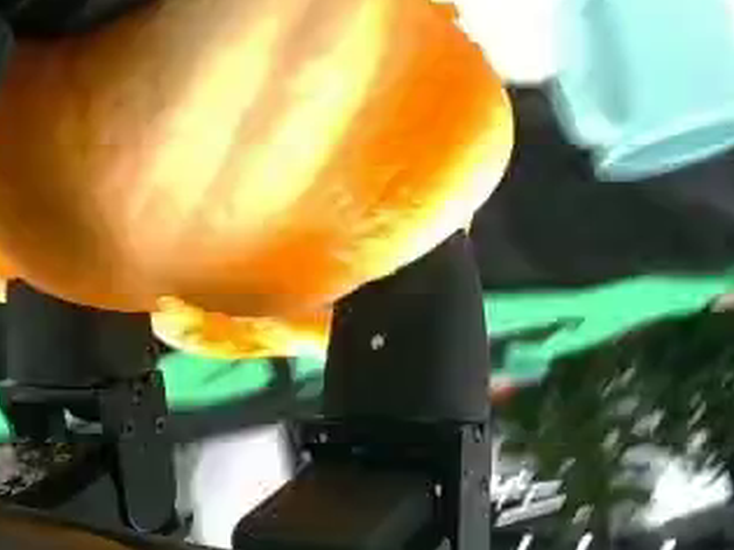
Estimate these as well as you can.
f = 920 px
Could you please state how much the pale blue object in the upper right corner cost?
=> The price of the pale blue object cannot be determined from this photo.
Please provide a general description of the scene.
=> A rounded, golden-orange item with pale diagonal stripes fills the upper left of the view, next to black gripper fingers. A pale blue, glossy object is visible at the upper right. The blurred background includes a bright green shape, dark areas and a dark green patterned region with white markings.
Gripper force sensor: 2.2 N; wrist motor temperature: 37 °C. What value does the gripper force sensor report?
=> 2.2 N
the depth at the mug @ (x=655, y=43) (cm)? Leave out the unit.
=> 41.8
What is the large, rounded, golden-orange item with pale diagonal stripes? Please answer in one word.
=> Bread
